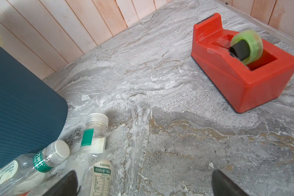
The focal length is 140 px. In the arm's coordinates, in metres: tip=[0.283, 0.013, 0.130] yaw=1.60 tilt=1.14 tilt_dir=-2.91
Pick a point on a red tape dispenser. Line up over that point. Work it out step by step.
Red tape dispenser: pixel (242, 65)
Spot straight below the gripper: (178, 190)
Error right in the image ≈ 0.110 m
Error up in the image ≈ 0.112 m
Image right, in the arm's axes = (cos(yaw), sin(yaw)) = (cos(1.60), sin(1.60)) = (-0.029, 1.000)
Image up, in the arm's axes = (-sin(yaw), cos(yaw)) = (-1.000, -0.029)
Move = error right × image right + error up × image up = 0.110 × (-0.029, 1.000) + 0.112 × (-1.000, -0.029) = (-0.115, 0.107) m
Target = tip + move = (0.283, 0.013) + (-0.115, 0.107) = (0.168, 0.120) m
Length of the move = √((-0.115)² + 0.107²) = 0.157 m
Lined up already (within 0.02 m)? 0.157 ≥ 0.02, so no
